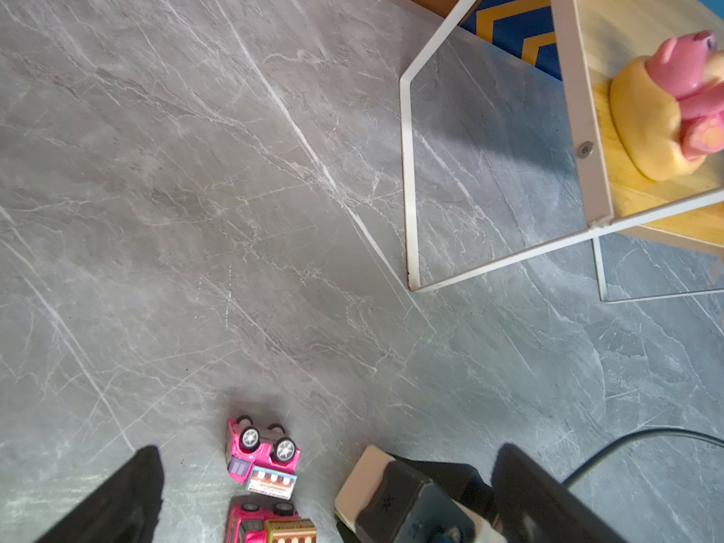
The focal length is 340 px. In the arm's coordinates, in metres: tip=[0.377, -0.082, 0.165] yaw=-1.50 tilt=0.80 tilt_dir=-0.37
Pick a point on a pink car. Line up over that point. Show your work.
Pink car: at (263, 452)
Where the gripper would land: (237, 405)
Offset right in the picture ~ 0.012 m
Offset up in the picture ~ -0.023 m
Picture right, in the arm's axes = (cos(yaw), sin(yaw)) = (cos(-1.50), sin(-1.50)) = (0.071, -0.997)
Picture up, in the arm's axes = (-sin(yaw), cos(yaw)) = (0.997, 0.071)
Move = offset right * picture right + offset up * picture up = 0.012 * (0.071, -0.997) + (-0.023) * (0.997, 0.071) = (-0.022, -0.014) m
Goal = tip + move = (0.377, -0.082) + (-0.022, -0.014) = (0.355, -0.096) m
Distance to move = sqrt((-0.022)**2 + (-0.014)**2) = 0.026 m
Lined up to begin with (within 0.02 m)? 0.026 >= 0.02, so no
